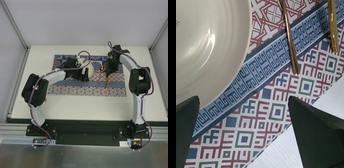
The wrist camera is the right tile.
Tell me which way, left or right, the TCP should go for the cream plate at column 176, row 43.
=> Left.
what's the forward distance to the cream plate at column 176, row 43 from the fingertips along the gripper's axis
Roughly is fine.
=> Approximately 5 cm.
